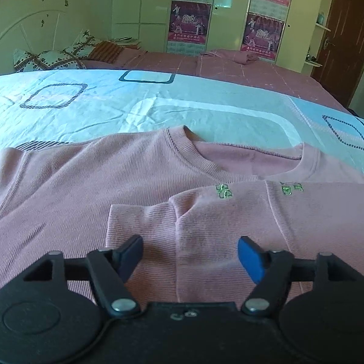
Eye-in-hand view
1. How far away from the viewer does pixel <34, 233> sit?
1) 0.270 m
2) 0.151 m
2)
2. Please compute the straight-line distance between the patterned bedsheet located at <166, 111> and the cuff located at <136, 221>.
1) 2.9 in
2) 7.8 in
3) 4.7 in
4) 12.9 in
2)
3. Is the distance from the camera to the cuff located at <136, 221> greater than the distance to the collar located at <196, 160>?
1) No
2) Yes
1)
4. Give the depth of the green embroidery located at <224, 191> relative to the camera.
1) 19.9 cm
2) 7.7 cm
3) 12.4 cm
1)
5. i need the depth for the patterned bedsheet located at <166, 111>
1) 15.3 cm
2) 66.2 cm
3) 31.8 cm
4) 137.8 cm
3)
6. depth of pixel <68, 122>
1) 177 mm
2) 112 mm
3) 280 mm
3)
